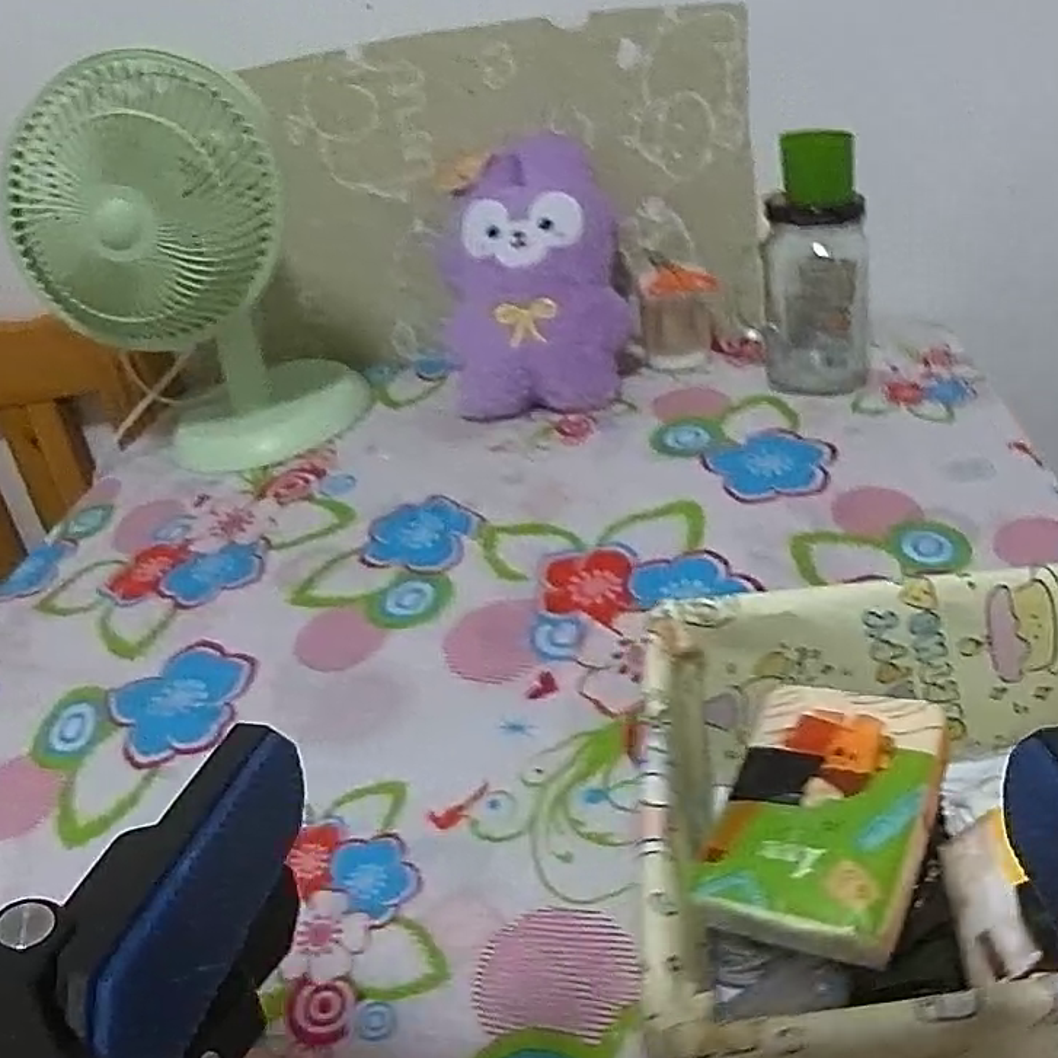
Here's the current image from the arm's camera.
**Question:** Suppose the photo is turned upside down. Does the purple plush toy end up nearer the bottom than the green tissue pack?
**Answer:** yes

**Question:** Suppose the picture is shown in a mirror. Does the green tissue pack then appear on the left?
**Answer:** yes

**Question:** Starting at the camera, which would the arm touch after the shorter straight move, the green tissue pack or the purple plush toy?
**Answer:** the green tissue pack

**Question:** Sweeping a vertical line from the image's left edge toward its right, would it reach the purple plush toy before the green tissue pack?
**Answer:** yes

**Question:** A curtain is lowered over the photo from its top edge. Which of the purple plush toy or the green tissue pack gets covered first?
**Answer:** the purple plush toy

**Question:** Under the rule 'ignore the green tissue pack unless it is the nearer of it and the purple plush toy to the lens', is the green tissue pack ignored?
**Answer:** no

